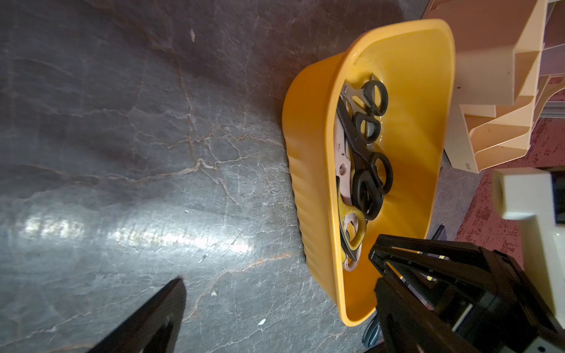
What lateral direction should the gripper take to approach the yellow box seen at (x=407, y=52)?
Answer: right
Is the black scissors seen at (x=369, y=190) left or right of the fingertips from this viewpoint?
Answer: right
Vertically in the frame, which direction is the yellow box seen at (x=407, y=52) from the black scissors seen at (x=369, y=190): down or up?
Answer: up
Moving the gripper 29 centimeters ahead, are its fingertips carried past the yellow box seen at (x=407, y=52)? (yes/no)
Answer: yes
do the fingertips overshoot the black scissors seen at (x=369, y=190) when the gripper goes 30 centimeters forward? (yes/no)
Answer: yes
